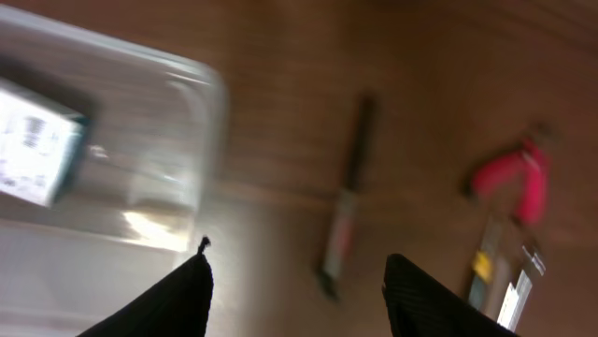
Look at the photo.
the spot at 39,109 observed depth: 21.7 cm
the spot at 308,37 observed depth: 25.1 cm
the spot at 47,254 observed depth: 27.2 cm
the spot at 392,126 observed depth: 28.0 cm
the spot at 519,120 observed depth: 29.4 cm
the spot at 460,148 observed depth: 29.4 cm
